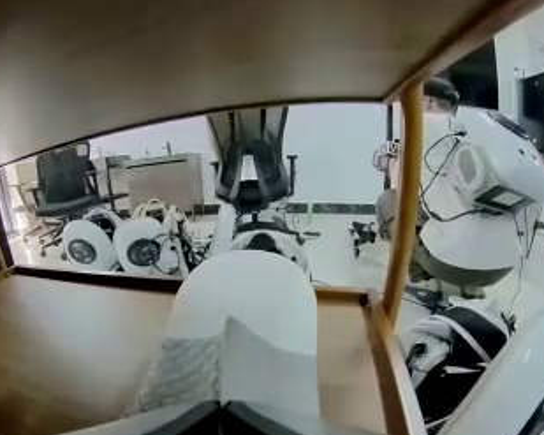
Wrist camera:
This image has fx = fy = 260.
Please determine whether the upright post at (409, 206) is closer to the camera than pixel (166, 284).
yep
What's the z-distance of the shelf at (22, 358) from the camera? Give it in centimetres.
17.6
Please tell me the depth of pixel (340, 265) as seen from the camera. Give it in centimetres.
167.9
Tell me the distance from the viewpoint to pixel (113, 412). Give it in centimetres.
14.1
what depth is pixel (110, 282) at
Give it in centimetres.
34.9
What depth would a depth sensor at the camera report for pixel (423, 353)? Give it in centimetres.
42.4
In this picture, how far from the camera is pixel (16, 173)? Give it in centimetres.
209.7
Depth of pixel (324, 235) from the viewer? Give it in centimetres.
226.3
